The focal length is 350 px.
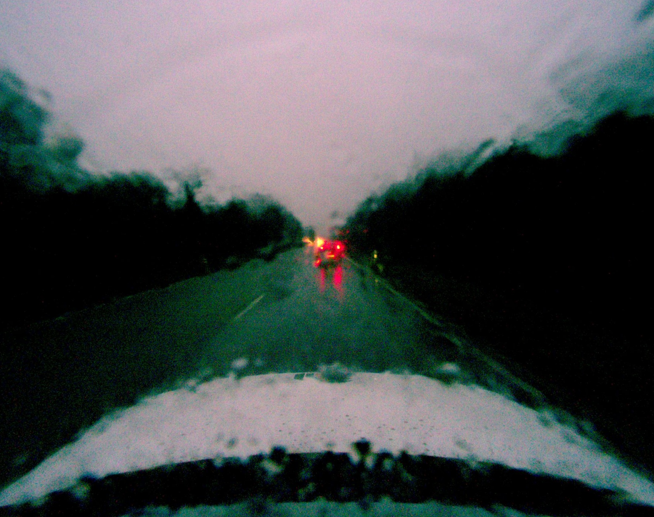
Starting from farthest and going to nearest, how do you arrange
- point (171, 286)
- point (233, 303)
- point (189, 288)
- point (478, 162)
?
point (478, 162) → point (171, 286) → point (189, 288) → point (233, 303)

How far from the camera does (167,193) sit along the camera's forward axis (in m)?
24.5

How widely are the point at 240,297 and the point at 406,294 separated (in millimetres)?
4606

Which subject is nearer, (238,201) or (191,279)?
(191,279)

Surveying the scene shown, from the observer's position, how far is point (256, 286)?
12161 millimetres

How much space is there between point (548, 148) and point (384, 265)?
1013cm

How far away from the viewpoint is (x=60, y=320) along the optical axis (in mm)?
7301

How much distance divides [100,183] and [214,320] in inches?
577

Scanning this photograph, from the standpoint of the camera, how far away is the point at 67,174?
44.7 ft

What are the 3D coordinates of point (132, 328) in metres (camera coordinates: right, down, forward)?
(-3.57, 1.26, 6.43)

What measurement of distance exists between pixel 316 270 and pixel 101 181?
44.1 ft

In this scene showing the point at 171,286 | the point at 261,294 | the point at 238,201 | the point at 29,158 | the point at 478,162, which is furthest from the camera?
the point at 238,201

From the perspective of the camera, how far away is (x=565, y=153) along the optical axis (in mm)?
9711

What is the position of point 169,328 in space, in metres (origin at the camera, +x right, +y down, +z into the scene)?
(-2.88, 1.25, 6.42)

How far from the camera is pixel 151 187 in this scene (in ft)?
67.1

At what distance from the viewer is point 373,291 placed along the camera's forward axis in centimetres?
1927

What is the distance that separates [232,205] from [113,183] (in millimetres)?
24517

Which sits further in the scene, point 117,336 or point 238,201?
point 238,201

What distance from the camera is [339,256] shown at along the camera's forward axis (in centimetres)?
2399

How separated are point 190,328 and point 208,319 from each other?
59 centimetres

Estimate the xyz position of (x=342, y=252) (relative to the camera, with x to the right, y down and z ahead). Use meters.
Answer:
(1.02, -0.43, 24.03)

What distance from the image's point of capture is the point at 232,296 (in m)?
9.66

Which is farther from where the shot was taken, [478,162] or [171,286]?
[478,162]
